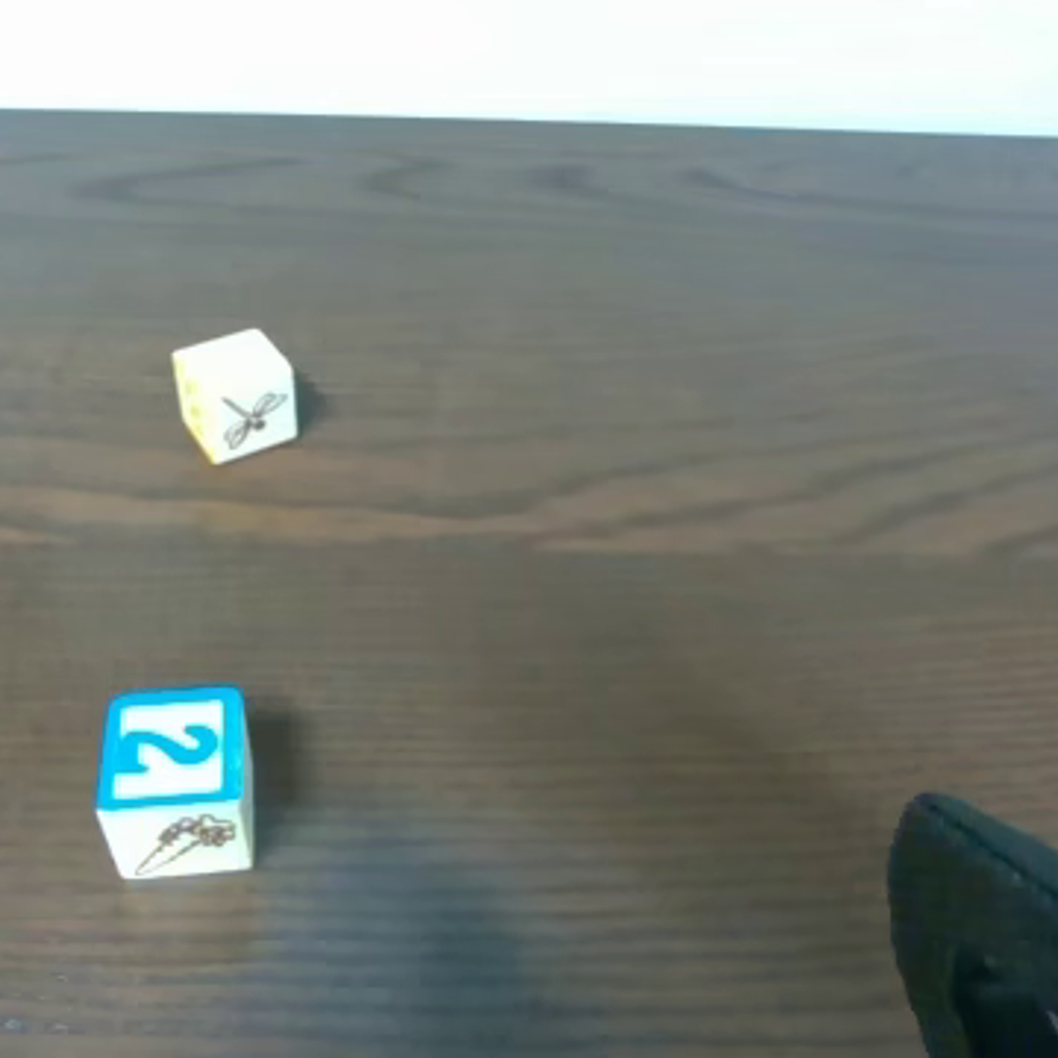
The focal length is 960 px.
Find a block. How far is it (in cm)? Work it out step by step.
Position in the image: (174, 745)
Edges: (167, 692), (180, 874)
Span in the image = sqrt((180 - 167)**2 + (874 - 692)**2) = 182 px
True span ~ 4.0 cm
Depth = focal length * true span / span in the image = 960 * 4.0 / 182 = 21.1 cm
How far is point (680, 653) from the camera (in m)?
0.267
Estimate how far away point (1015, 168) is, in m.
0.526
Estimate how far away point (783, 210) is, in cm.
47.6
